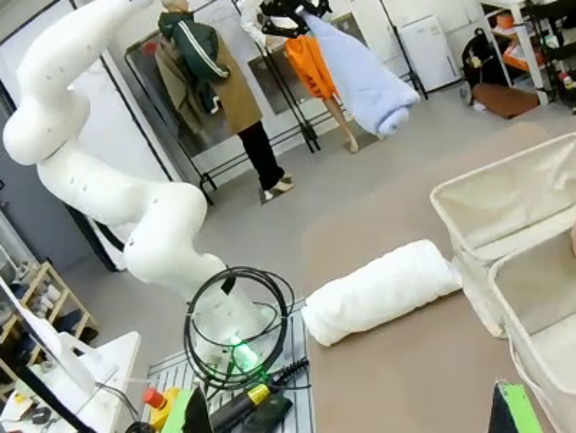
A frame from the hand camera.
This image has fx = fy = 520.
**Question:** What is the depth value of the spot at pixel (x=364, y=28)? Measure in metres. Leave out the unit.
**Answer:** 4.162

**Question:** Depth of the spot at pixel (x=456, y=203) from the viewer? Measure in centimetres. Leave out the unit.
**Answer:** 76.6

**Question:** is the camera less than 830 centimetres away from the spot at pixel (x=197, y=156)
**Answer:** Yes.

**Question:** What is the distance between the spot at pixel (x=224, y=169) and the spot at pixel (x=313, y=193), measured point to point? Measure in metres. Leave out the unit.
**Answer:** 1.353

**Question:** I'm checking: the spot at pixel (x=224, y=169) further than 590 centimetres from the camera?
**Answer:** No.

